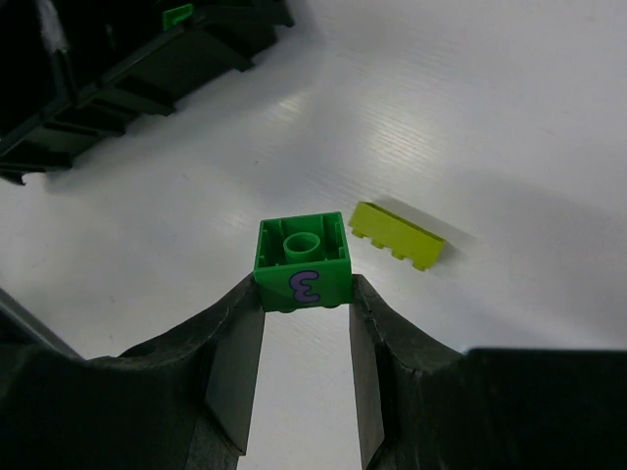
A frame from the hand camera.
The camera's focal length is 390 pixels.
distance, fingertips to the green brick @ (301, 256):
19 millimetres
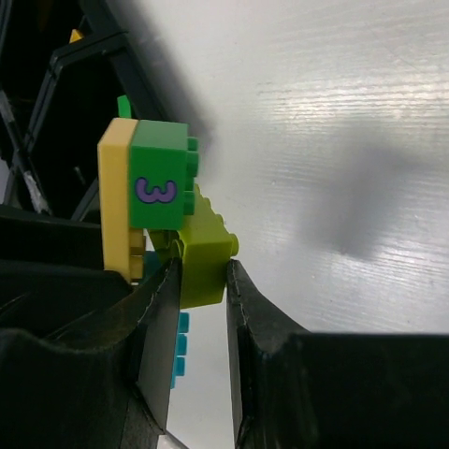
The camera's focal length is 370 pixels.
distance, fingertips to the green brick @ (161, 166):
46 millimetres
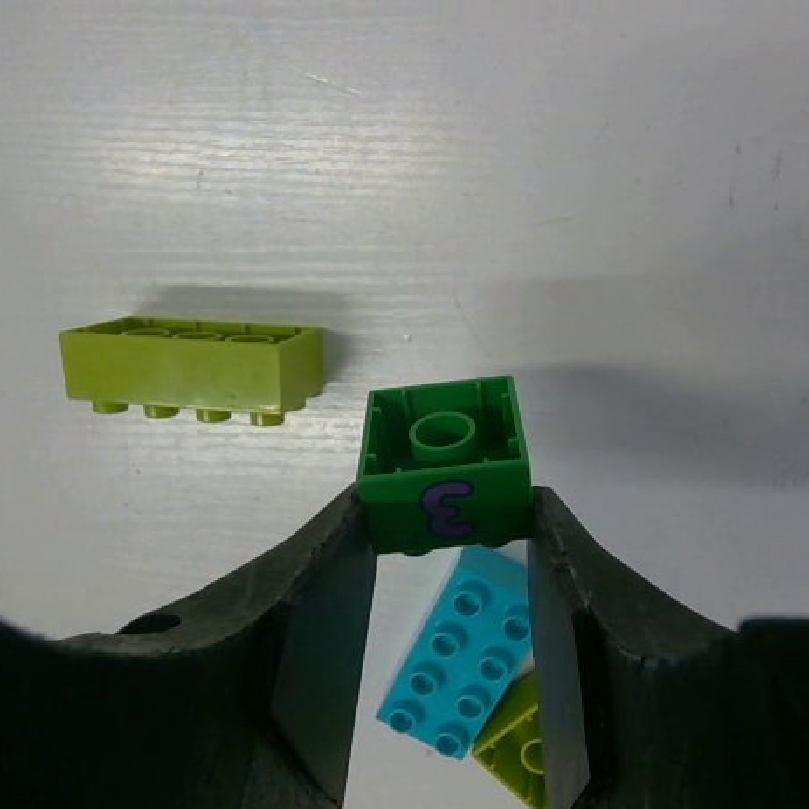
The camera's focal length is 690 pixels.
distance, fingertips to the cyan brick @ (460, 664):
84 millimetres
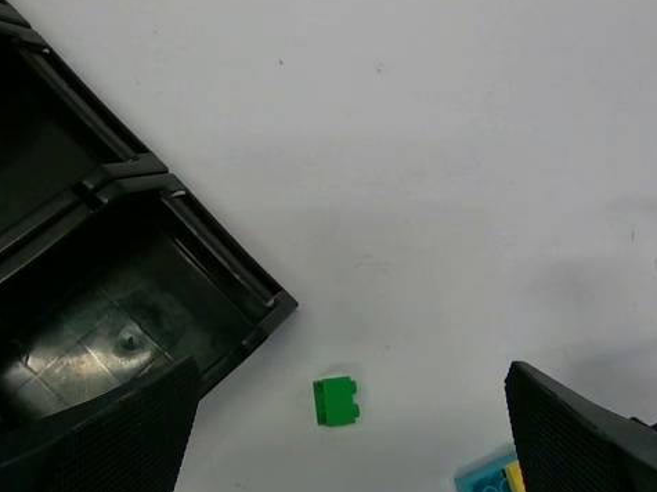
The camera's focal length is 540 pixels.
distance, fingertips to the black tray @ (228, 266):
210 millimetres
